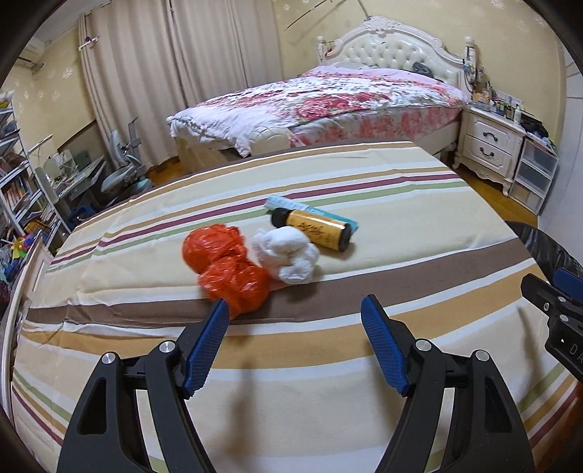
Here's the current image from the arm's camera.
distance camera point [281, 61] 233.1cm
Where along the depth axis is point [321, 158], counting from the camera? 30.3cm
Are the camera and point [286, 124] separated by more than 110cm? No
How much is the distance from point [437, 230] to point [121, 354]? 30.1cm
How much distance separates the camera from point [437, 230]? 17.4cm
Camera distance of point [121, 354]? 13.0cm
